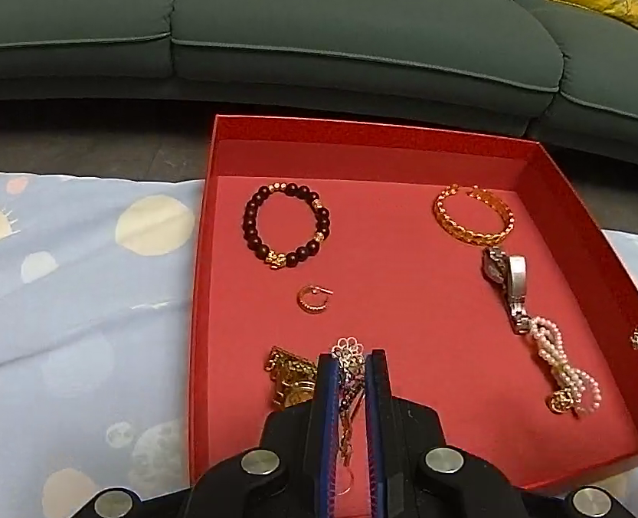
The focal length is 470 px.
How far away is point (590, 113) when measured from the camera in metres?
0.774

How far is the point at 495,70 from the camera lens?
73.5cm

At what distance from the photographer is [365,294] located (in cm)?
27.0

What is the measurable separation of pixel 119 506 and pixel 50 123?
1180 mm

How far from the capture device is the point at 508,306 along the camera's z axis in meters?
0.274

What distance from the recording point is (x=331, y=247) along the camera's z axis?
11.43 inches

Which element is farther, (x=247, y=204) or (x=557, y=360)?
(x=247, y=204)

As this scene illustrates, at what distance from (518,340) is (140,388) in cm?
20.9

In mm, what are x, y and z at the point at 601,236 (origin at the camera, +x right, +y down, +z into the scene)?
(176, -14, 260)

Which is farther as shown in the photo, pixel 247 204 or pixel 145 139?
pixel 145 139

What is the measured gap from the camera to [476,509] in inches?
2.53

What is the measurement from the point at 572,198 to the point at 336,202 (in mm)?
162

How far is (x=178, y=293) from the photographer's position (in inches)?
9.86

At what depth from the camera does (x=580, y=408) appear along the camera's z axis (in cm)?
22.3

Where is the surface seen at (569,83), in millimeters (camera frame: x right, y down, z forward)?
(462, -327, 753)

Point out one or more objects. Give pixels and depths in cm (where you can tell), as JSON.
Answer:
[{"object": "green sofa", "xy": [276, 29], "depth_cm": 69.4}, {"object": "gold bangle", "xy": [473, 217]}, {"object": "dark bead bracelet", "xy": [286, 228]}, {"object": "flower-link chain", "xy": [349, 351]}, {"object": "gold hoop earring", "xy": [315, 299]}, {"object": "pearl bracelet", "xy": [567, 370]}]

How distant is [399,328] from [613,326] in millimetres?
134

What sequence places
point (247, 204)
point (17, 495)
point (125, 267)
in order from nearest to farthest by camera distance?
point (17, 495) → point (125, 267) → point (247, 204)
